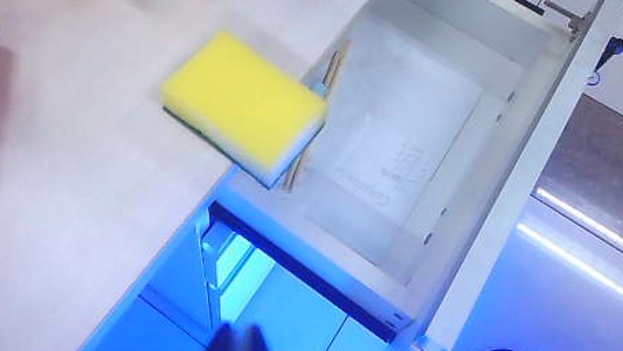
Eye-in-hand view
Q: The sponge — how wide is it in reality? Reply in plain English.
A: That'd be about 7.2 centimeters.
Q: Give me a length estimate for the sponge. Reply in plain English.
A: It comes to about 10.4 centimeters.
Q: Report the depth value at the drawer at pixel column 458, row 89. Reply in plain English.
A: 69.8 centimeters or so.
